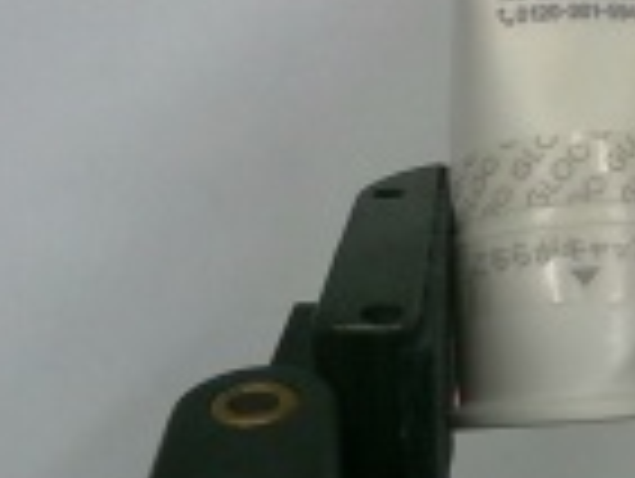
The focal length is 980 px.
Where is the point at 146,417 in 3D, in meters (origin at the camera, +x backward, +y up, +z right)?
(-0.203, -0.036, -0.033)

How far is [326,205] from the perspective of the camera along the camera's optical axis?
208 mm

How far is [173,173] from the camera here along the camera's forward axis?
216 mm

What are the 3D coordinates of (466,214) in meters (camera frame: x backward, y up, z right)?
(-0.103, 0.003, 0.016)

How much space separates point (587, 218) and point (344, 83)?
0.12 metres

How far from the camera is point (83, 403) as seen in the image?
20.6 centimetres

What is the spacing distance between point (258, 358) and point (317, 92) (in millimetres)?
58

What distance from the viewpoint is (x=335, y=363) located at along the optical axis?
80 millimetres

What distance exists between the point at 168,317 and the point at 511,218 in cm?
12.2

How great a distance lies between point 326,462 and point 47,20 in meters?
0.18

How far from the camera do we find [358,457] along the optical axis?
8.1 cm

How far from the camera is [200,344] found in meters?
0.20

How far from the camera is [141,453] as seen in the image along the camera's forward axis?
0.20 meters

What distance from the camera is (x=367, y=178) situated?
20.7cm

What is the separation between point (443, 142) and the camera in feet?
0.68

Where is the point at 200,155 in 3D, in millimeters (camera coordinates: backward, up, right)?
(-216, 17, -23)
